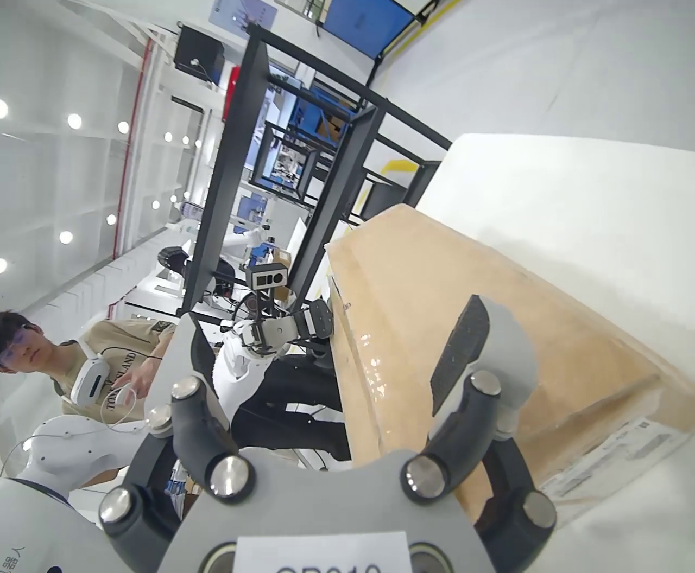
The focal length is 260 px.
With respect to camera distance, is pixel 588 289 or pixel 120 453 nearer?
pixel 588 289

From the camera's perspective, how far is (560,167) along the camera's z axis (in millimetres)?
312

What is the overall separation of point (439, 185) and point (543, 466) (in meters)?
0.55

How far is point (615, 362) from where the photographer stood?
0.10 m

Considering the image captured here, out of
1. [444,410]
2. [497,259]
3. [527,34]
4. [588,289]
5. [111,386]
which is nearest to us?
[444,410]

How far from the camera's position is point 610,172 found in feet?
0.84

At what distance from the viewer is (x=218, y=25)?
273.1 centimetres

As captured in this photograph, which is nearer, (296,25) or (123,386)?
(123,386)

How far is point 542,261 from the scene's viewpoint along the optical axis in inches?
12.13

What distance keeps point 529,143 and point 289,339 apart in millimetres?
466

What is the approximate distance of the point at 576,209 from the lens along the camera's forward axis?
283 millimetres

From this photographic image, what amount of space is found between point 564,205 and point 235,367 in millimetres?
584

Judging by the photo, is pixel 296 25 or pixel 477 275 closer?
pixel 477 275

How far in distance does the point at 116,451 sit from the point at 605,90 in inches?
67.23

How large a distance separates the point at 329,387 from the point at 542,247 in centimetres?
86.3

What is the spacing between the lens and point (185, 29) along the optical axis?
9.076ft

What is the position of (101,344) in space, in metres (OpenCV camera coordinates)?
(-0.830, 0.202, 0.900)

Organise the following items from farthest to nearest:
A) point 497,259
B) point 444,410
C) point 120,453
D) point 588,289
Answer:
point 120,453 → point 588,289 → point 497,259 → point 444,410

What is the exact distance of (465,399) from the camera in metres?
0.07

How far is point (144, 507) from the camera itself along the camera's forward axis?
0.190 ft

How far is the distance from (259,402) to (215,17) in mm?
4019

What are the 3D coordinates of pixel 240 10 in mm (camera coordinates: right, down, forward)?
(-1087, -3119, 2691)

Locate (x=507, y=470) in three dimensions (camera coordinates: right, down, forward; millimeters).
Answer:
(46, 50, 69)
